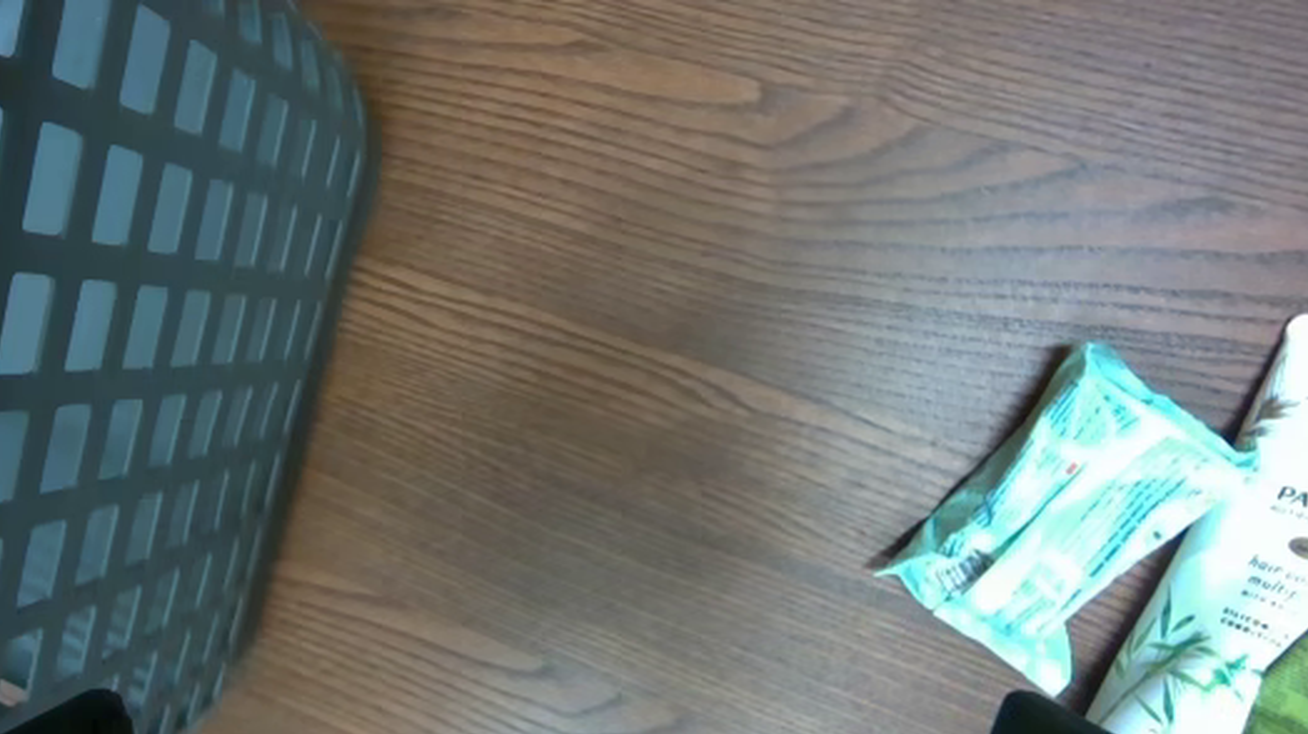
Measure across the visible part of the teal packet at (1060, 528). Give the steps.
True size: about 11.5 cm
Opposite edges: (966, 635), (1171, 403)
Apparent size = sqrt((1171 - 966)^2 + (635 - 403)^2) = 310 px
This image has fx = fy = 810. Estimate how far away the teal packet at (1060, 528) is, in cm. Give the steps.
Depth = focal length * true size / apparent size = 810 * 11.5 / 310 = 30.0 cm
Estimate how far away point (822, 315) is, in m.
0.352
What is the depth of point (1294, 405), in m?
0.300
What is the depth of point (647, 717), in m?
0.392
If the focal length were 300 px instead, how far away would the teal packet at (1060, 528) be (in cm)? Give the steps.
Depth = focal length * true size / apparent size = 300 * 11.5 / 310 = 11.1 cm
